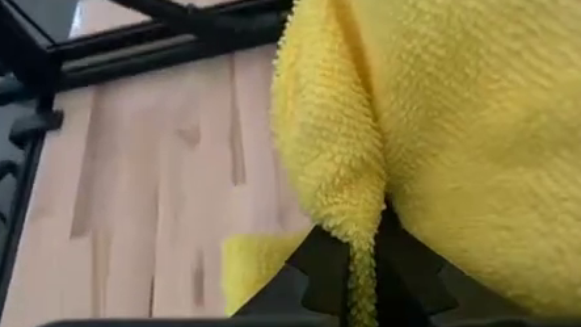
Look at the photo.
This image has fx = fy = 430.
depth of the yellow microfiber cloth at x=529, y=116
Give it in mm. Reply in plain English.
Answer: The distance from the camera to the yellow microfiber cloth at x=529, y=116 is 79 mm.
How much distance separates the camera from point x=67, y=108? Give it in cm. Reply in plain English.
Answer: The z-distance from the camera to point x=67, y=108 is 50.2 cm.
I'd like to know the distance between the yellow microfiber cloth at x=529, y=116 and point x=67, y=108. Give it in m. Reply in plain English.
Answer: Measured in 3D, the distance from the yellow microfiber cloth at x=529, y=116 to point x=67, y=108 is 0.522 m.
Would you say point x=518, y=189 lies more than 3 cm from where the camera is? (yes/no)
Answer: Yes
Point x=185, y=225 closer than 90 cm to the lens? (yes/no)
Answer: Yes
